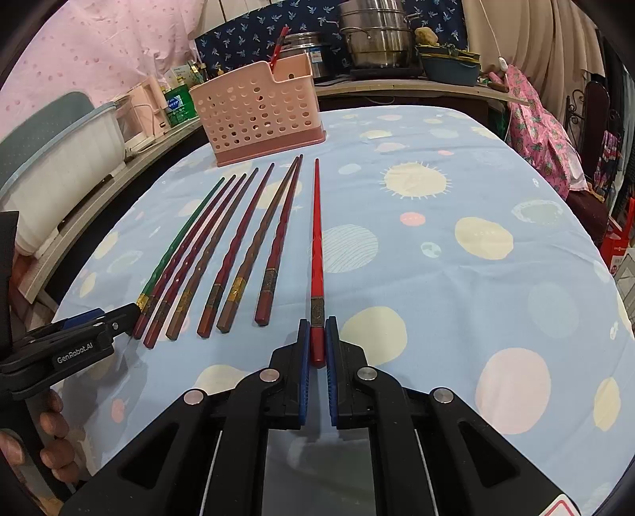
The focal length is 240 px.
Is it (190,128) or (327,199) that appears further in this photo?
(190,128)

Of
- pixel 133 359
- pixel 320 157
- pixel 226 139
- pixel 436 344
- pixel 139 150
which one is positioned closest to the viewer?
pixel 436 344

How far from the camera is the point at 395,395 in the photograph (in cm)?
6.1

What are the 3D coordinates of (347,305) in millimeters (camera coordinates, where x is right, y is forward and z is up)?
(16, 138, -22)

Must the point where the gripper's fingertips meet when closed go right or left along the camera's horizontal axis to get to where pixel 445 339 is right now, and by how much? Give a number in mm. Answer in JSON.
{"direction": "right", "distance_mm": 63}

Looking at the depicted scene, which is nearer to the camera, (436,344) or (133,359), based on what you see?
(436,344)

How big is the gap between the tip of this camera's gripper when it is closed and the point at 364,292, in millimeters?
35

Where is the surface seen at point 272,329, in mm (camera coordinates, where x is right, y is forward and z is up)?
(-27, 137, -36)

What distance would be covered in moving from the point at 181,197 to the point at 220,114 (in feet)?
0.455

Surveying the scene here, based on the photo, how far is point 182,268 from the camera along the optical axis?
0.624 feet

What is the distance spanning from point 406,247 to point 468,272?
0.146 ft

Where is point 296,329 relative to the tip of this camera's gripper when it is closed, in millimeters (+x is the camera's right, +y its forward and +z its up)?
(-14, 4, 2)

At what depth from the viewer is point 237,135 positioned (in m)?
0.323

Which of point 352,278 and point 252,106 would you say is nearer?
point 352,278

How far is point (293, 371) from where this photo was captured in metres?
0.078

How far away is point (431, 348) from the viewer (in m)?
0.108

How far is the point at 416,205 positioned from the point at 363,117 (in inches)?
12.23

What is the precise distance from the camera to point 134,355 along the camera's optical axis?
0.140 metres

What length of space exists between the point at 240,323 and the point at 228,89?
32.3 cm

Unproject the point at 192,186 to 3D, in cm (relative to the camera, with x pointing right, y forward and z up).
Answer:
(-19.5, 32.8, 12.3)

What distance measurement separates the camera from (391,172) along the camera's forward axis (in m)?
0.226

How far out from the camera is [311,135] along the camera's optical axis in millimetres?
325

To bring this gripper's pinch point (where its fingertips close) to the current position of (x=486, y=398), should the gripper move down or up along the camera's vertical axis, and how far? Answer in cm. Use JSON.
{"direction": "down", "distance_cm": 2.5}

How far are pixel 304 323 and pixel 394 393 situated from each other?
6.2 cm

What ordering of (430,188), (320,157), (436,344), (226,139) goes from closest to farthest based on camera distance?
(436,344) < (430,188) < (320,157) < (226,139)

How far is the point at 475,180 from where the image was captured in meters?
0.195

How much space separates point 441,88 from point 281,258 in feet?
2.531
